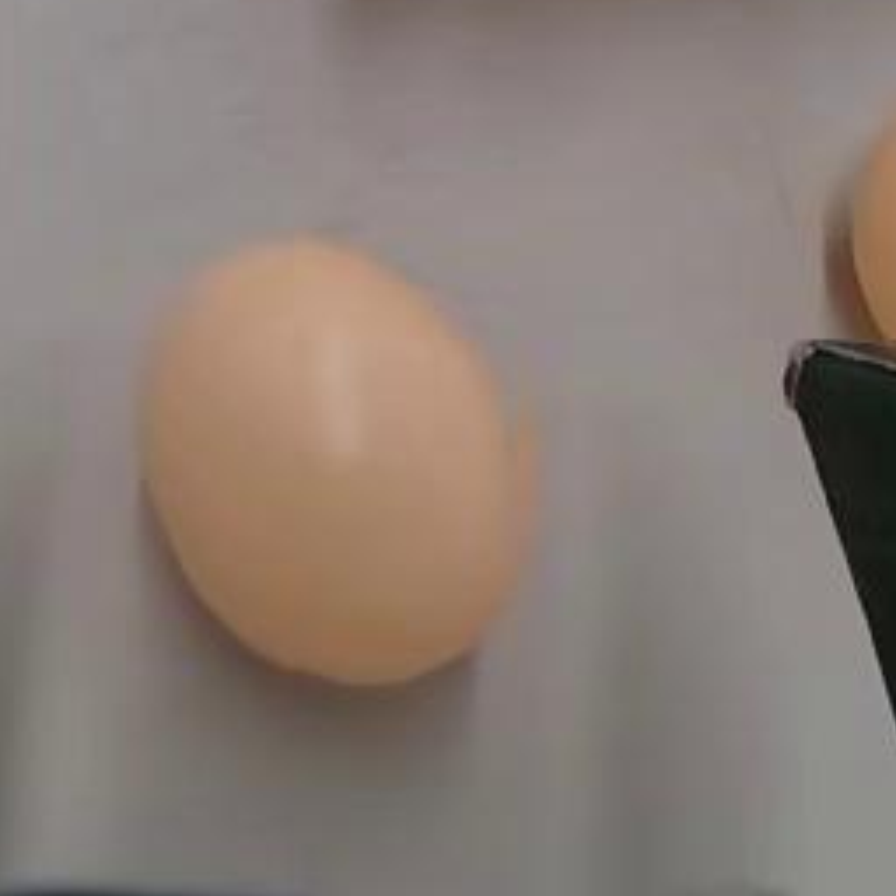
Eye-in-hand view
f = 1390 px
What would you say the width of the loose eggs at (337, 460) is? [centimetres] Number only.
3.6
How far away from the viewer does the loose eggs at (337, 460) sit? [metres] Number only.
0.126
